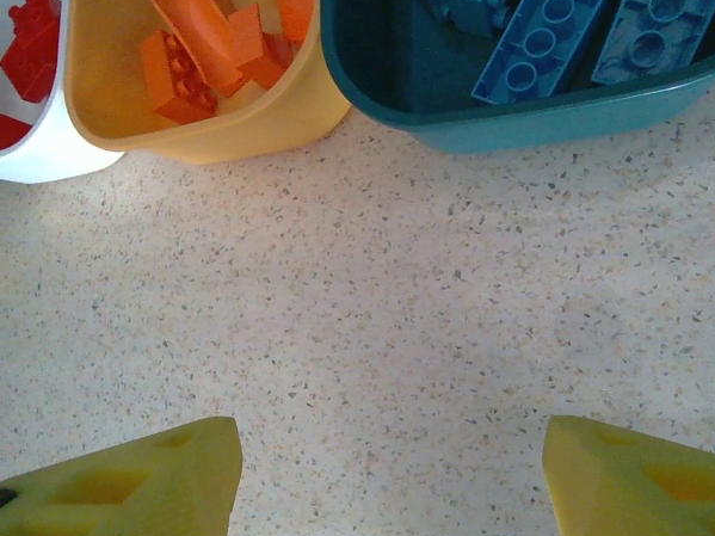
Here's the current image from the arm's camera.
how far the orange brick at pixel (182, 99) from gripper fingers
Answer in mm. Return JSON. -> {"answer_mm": 248}
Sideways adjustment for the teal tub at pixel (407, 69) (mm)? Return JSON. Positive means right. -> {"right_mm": 10}
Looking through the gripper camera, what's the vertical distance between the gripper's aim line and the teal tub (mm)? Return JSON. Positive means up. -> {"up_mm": 57}
